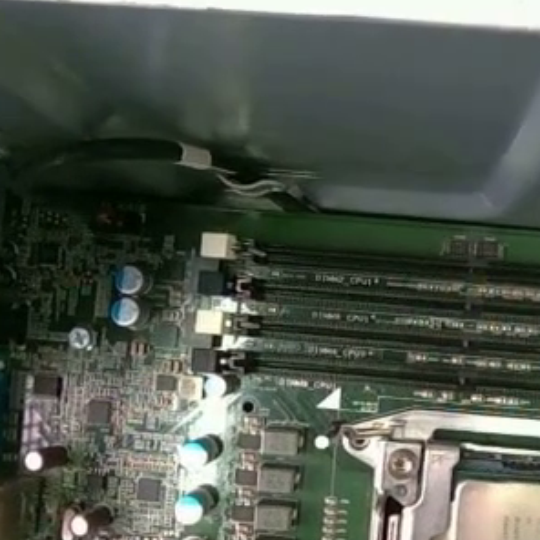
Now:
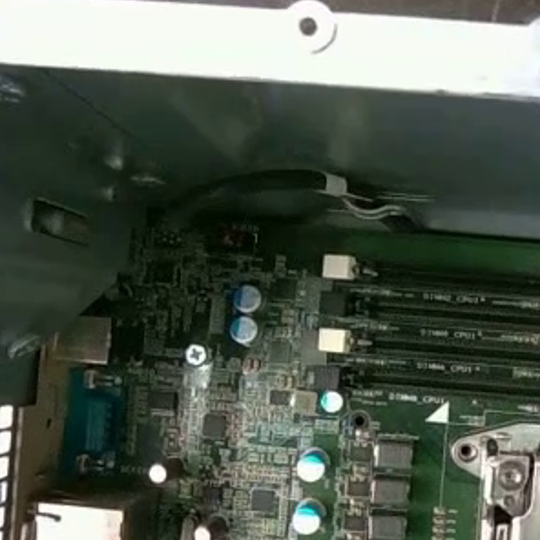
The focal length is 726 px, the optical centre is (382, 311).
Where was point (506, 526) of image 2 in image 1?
[396, 516]
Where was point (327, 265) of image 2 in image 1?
[205, 243]
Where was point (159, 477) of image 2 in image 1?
[35, 464]
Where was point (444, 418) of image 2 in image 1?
[335, 404]
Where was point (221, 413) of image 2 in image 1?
[106, 399]
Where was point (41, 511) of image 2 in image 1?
out of view
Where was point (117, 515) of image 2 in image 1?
out of view
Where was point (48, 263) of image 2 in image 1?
out of view
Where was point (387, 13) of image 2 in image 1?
out of view
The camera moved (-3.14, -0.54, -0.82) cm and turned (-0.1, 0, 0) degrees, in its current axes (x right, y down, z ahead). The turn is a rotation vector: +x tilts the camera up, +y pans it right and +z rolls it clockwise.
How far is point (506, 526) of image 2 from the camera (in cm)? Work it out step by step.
Same point in image 1: (396, 516)
Lens distortion: small
Corrected for the turn = (396, 516) rotated by (0.1, 0, 0) degrees = (396, 515)
Disparity in x = 396 - 506 = -110 px
Pixels from centre = 396 - 382 = 14 px
Depth = (focal length * move right - pixels from centre * move ahead) / disparity = (726 * (-3.14) - 14 * (-0.82)) / (-110) = (-2279.64 - (-11.48)) / (-110) = -2268.16 / (-110) = 20.6 cm
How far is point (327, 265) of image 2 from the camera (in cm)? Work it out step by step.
Same point in image 1: (205, 243)
Lens distortion: small
Corrected for the turn = (205, 243) rotated by (0.1, 0, 0) degrees = (205, 242)
Disparity in x = 205 - 327 = -122 px
Pixels from centre = 205 - 382 = -177 px
Depth = (focal length * move right - pixels from centre * move ahead) / disparity = (726 * (-3.14) - (-177) * (-0.82)) / (-122) = (-2279.64 - 145.14) / (-122) = -2424.78 / (-122) = 19.9 cm
